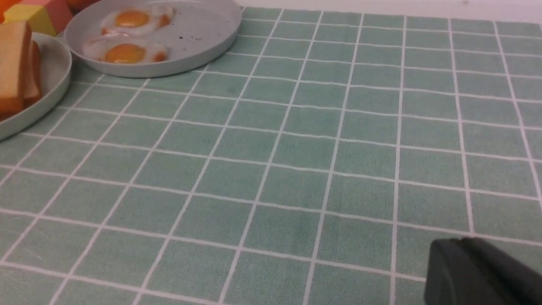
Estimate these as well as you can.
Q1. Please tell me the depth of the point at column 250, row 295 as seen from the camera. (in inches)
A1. about 10.1in

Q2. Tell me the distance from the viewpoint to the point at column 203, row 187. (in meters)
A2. about 0.325m

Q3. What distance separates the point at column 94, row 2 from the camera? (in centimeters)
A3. about 54.6cm

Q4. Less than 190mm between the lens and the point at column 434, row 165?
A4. nope

